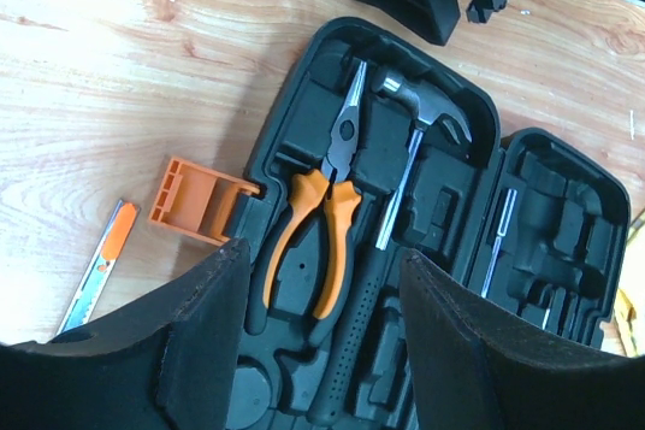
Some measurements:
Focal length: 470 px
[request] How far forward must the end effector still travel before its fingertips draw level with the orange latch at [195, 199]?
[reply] approximately 7.4 cm
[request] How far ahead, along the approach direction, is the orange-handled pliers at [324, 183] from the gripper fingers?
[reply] approximately 8.9 cm
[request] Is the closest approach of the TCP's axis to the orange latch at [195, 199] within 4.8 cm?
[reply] no
